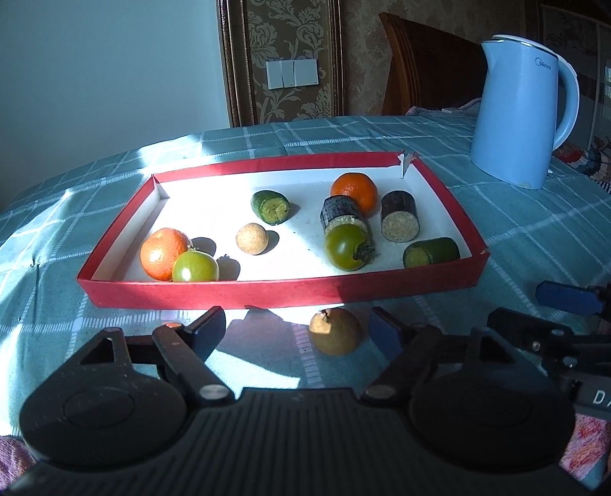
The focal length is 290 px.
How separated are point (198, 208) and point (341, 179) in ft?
0.51

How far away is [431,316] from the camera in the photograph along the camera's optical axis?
0.17m

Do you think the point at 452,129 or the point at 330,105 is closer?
the point at 452,129

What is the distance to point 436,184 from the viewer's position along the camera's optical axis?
261mm

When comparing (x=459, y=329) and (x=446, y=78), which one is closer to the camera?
(x=459, y=329)

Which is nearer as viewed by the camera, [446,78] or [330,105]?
[330,105]

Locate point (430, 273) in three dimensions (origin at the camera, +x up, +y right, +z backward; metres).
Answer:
(-0.021, 0.087, -0.170)

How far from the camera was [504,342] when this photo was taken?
71mm

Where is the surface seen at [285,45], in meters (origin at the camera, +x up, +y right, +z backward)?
(0.585, -0.037, -0.703)

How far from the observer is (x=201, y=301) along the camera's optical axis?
0.18 m

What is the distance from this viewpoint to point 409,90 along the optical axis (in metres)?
0.89

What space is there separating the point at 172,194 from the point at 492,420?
35.7 cm

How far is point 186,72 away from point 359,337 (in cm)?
81.2

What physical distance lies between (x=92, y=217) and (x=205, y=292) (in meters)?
0.27

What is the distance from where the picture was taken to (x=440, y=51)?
936 mm

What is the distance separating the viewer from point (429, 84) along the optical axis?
37.15 inches

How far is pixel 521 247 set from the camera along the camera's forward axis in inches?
8.75
